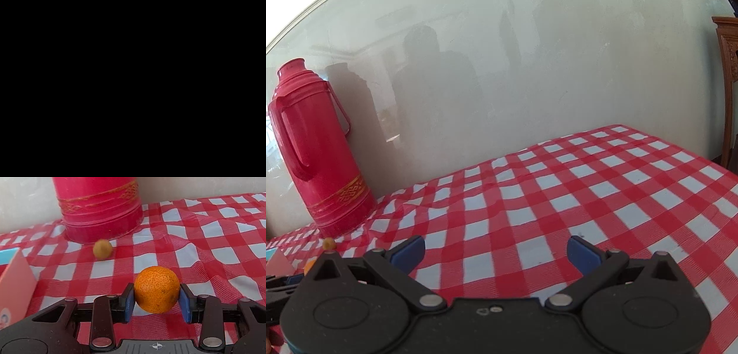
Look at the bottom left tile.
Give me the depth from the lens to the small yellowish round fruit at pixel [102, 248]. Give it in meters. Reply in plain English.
The small yellowish round fruit at pixel [102, 248] lies at roughly 0.250 m from the camera.
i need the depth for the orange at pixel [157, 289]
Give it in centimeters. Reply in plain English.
From the lens, the orange at pixel [157, 289] is about 12.6 cm away.
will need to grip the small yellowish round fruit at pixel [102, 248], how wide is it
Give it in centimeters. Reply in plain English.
A gripper closing on the small yellowish round fruit at pixel [102, 248] needs an opening of about 2.9 cm.
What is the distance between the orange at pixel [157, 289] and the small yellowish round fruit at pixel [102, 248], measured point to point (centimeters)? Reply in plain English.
The orange at pixel [157, 289] and the small yellowish round fruit at pixel [102, 248] are 14.6 cm apart.
